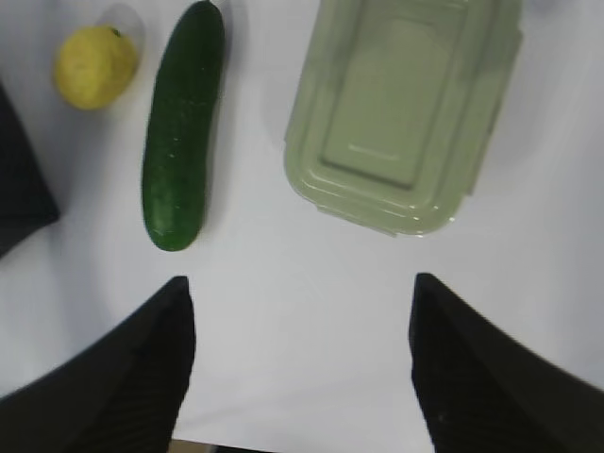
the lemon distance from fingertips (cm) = 29.1
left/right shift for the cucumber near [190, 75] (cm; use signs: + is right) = -6.9
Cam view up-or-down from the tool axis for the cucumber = up
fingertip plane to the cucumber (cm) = 22.3
